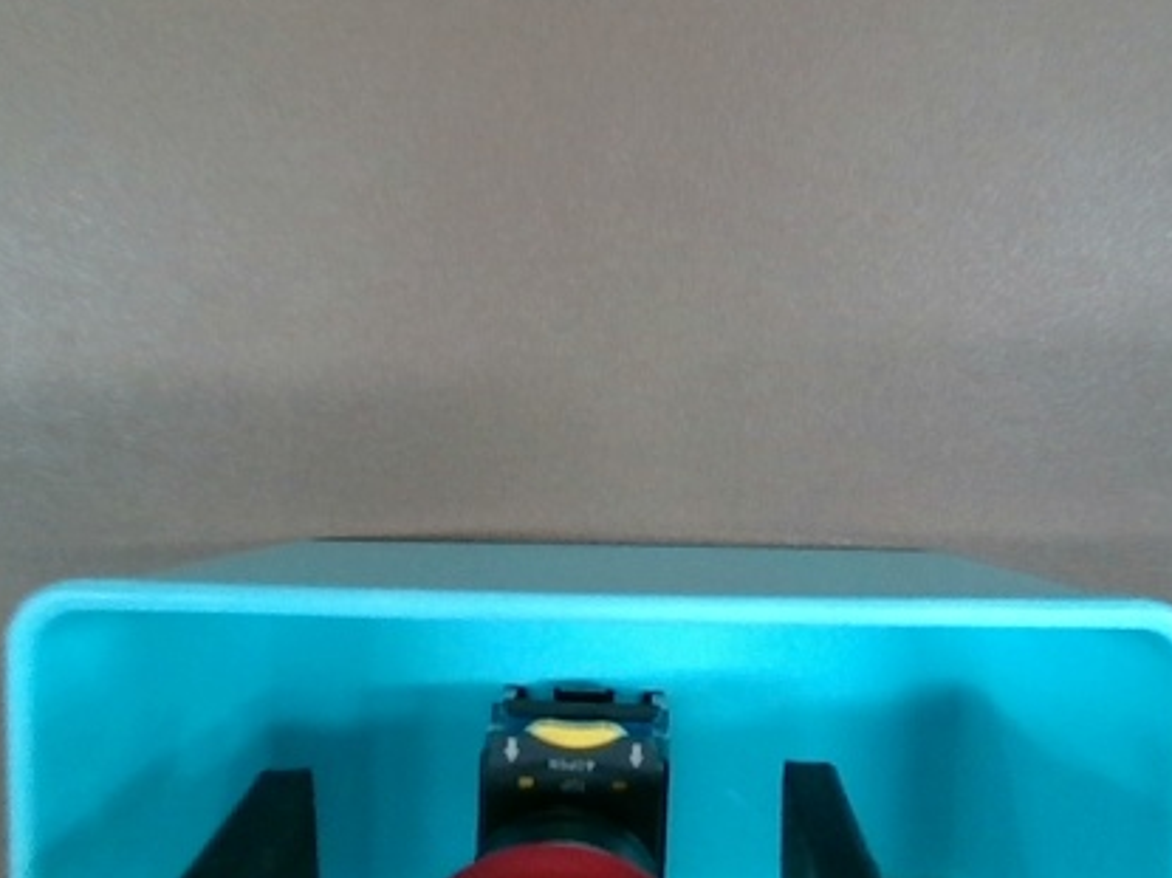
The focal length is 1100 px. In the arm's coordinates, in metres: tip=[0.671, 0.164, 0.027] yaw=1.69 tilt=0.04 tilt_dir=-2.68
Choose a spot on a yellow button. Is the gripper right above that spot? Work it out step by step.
Yellow button: at (557, 732)
Where the gripper would land: (550, 812)
Error right in the image ≈ 0.002 m
Error up in the image ≈ 0.015 m
Image right, in the arm's axes = (cos(yaw), sin(yaw)) = (cos(1.69), sin(1.69)) = (-0.119, 0.993)
Image up, in the arm's axes = (-sin(yaw), cos(yaw)) = (-0.993, -0.119)
Move = error right × image right + error up × image up = 0.002 × (-0.119, 0.993) + 0.015 × (-0.993, -0.119) = (-0.015, 0.000) m
Goal = tip + move = (0.671, 0.164) + (-0.015, 0.000) = (0.656, 0.164) m
Distance to move = √((-0.015)² + 0.000²) = 0.015 m
Lined up (within 0.02 m)? 0.015 < 0.02, so yes
